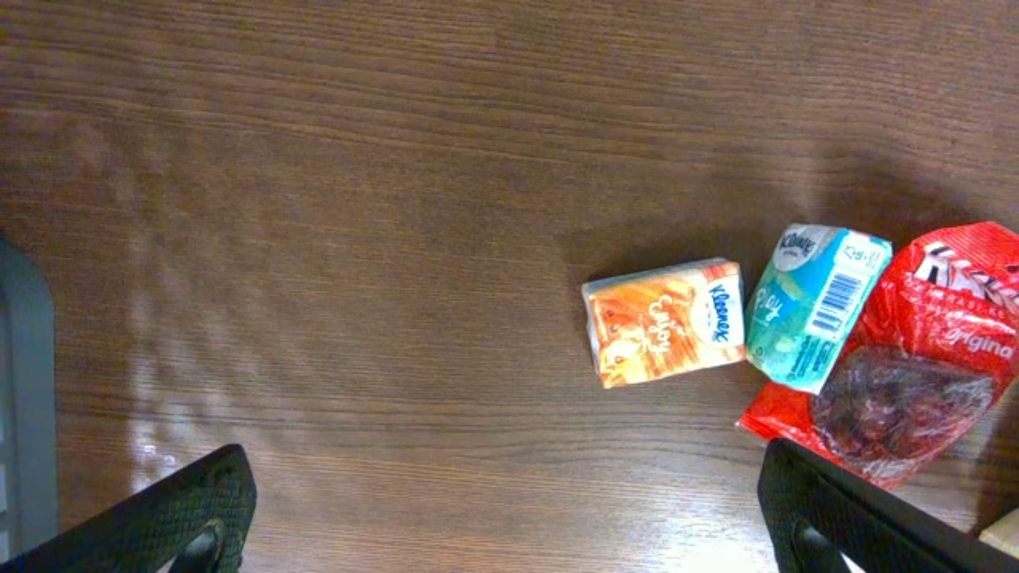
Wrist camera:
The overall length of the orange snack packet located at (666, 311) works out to 7.7 cm.
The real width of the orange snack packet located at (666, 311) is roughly 5.4 cm.
